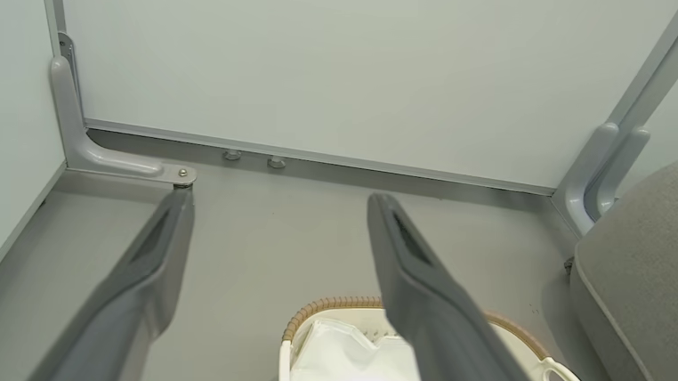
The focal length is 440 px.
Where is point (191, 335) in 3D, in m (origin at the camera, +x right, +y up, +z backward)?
(-0.196, -0.195, -0.562)

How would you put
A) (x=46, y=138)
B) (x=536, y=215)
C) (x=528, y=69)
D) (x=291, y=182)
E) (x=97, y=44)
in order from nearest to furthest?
1. (x=46, y=138)
2. (x=97, y=44)
3. (x=528, y=69)
4. (x=291, y=182)
5. (x=536, y=215)

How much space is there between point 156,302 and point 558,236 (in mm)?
978

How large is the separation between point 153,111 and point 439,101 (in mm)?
506

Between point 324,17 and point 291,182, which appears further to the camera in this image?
point 291,182

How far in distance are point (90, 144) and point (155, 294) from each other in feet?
2.202

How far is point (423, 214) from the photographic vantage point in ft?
2.886

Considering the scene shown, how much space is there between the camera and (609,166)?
2.973 feet

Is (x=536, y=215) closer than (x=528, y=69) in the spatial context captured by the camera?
No

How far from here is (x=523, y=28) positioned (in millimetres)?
721

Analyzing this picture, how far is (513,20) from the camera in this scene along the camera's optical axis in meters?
0.712

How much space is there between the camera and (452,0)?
0.681m

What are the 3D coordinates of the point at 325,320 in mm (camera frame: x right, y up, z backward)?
(-16, -142, -482)

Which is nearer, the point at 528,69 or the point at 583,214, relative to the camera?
the point at 528,69

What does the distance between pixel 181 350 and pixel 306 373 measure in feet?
0.591

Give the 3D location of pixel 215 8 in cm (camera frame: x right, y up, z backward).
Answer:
(-18.8, 28.2, -64.2)

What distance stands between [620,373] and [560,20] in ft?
1.680

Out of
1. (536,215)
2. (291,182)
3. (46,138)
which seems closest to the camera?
(46,138)

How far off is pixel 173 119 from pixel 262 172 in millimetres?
208

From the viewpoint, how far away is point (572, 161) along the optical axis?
89.8 centimetres

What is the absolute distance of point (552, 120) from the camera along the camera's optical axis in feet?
2.737

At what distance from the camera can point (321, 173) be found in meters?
0.915

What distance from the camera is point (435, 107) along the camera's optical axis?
79.3 cm
